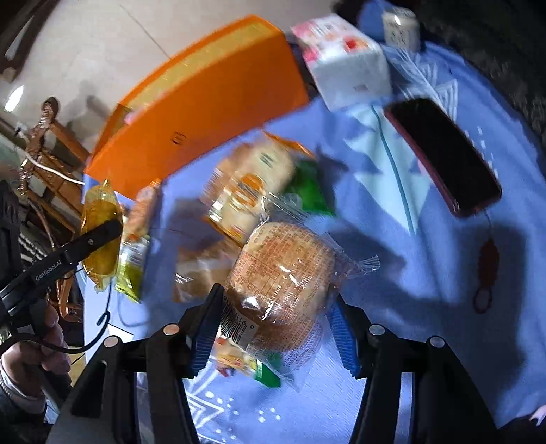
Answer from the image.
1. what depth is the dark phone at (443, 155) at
roughly 0.165 metres
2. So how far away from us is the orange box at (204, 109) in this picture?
roughly 0.231 metres
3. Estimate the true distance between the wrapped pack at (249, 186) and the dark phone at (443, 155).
roughly 0.198 metres
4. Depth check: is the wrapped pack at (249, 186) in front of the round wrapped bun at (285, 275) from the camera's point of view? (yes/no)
no
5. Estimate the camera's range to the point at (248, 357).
roughly 0.157 metres
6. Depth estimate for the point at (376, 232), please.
roughly 0.171 metres
